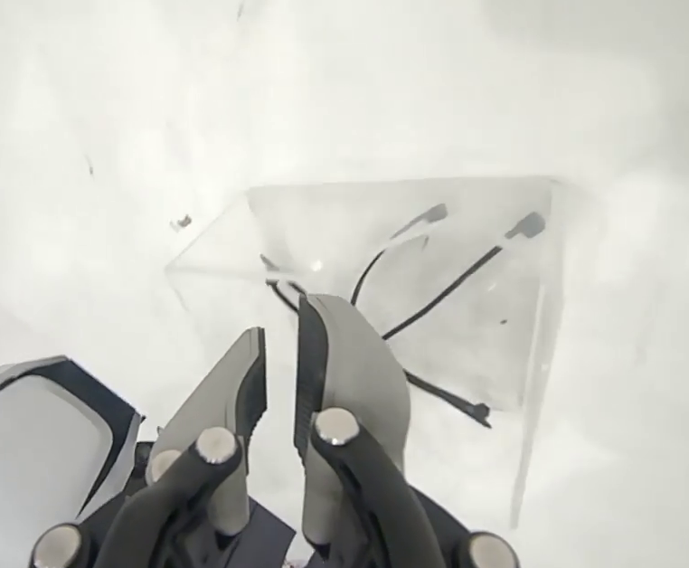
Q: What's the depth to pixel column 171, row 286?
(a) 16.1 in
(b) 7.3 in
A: b
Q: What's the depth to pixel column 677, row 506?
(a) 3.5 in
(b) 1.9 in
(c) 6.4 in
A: c
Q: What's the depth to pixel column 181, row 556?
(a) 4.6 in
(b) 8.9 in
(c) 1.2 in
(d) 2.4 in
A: d
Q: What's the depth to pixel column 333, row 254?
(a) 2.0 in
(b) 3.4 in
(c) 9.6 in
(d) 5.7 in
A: d
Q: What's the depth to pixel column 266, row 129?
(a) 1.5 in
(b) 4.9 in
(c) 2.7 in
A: b
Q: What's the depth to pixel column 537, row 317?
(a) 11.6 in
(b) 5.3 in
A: b
